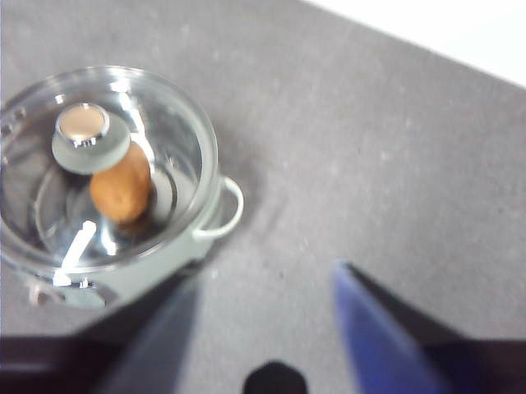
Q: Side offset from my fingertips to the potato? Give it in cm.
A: left by 16.0
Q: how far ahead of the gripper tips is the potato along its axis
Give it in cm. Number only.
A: 26.2
